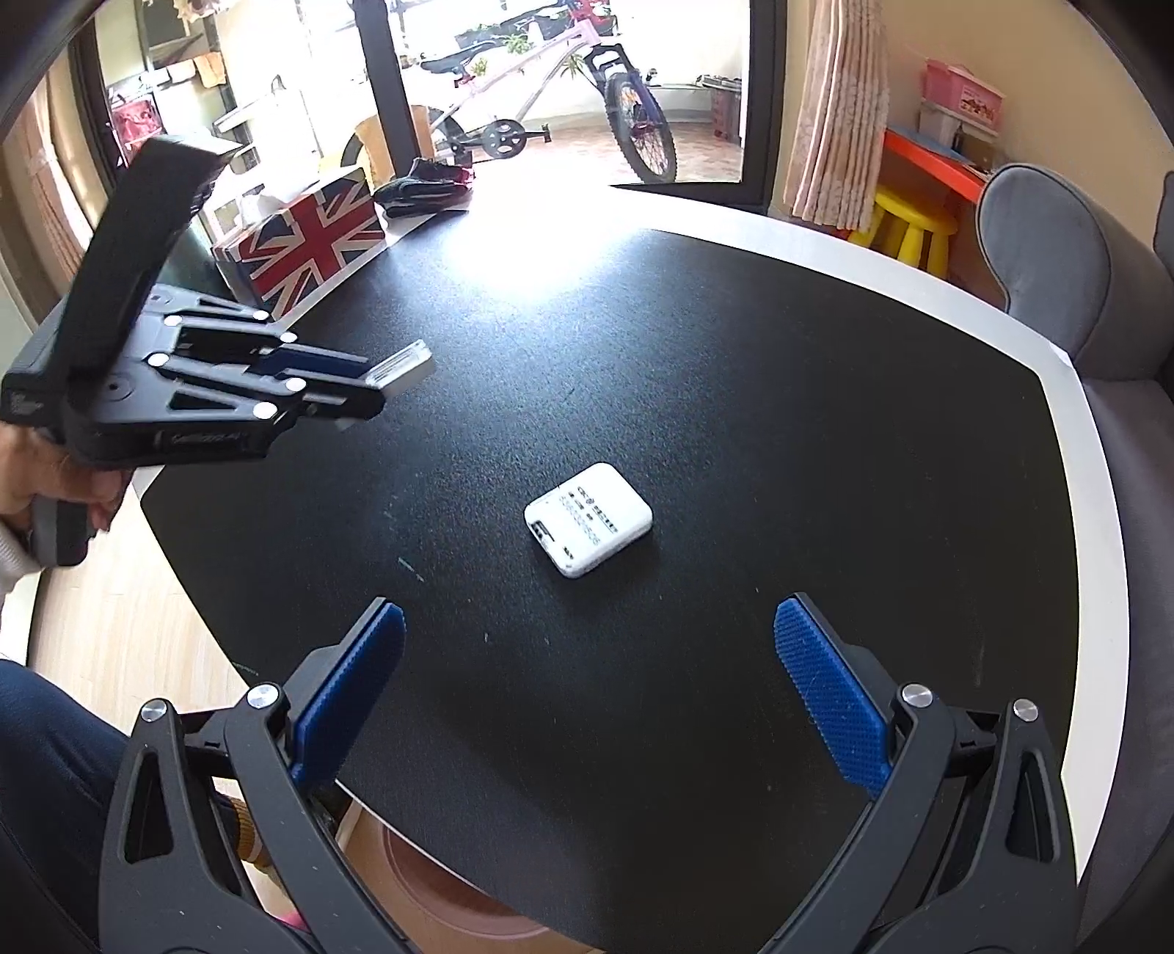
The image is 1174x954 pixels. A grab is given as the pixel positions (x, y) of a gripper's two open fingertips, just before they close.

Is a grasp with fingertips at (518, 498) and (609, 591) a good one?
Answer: Yes

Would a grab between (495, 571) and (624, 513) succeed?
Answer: No

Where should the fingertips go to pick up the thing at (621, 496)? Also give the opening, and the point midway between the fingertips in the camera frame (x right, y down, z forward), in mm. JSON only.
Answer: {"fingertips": [[521, 563], [652, 483]], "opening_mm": 69, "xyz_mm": [1, 20, 198]}

